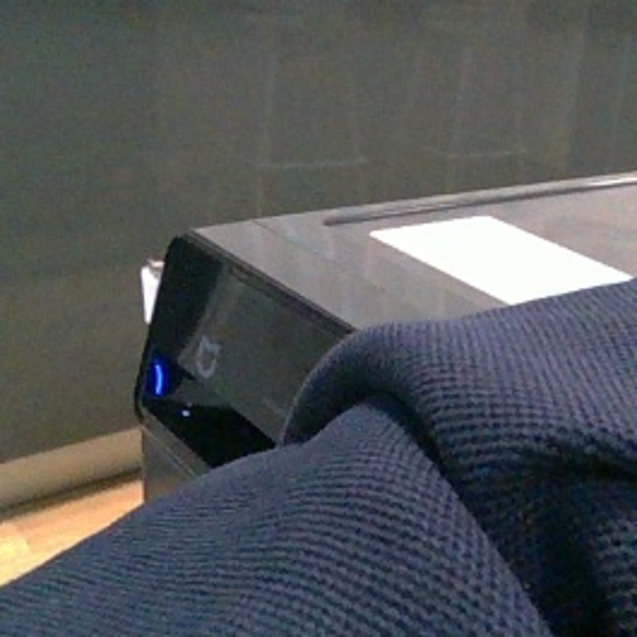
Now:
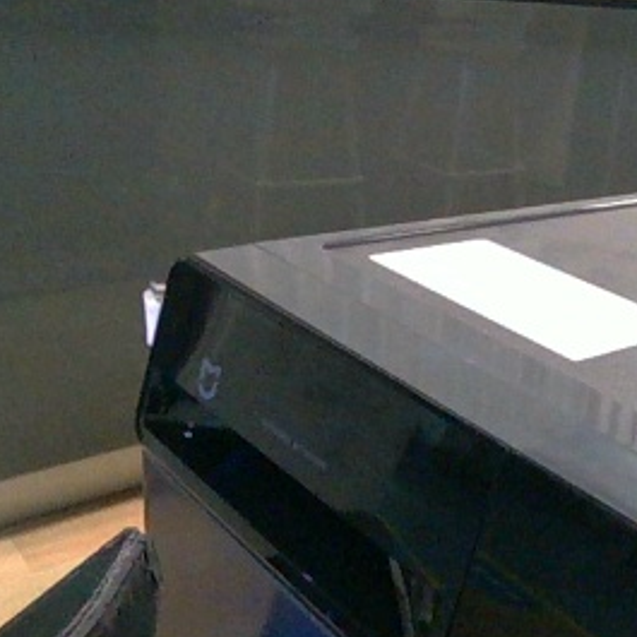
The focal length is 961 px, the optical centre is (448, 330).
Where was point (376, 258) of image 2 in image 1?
[377, 234]
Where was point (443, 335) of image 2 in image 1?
[445, 311]
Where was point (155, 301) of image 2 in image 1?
[153, 278]
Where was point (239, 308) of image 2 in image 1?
[239, 286]
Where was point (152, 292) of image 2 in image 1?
[150, 269]
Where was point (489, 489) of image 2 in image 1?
hidden
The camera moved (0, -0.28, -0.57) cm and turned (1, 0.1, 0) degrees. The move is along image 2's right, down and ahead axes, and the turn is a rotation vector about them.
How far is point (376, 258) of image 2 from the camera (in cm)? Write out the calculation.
In image 1: (377, 234)
Lens distortion: small
With the camera's turn undone = (377, 234) rotated by (-1, -0.1, 0) degrees = (375, 251)
Parallax in y = 251 − 258 = -7 px, too small to triangulate
Depth by eye ≈ 42.7 cm
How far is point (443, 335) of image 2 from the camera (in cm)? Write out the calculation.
In image 1: (445, 311)
Lens distortion: small
With the camera's turn undone = (445, 311) rotated by (-1, -0.1, 0) degrees = (443, 328)
Parallax in y = 328 − 335 = -7 px, too small to triangulate
Depth by eye ≈ 35.8 cm
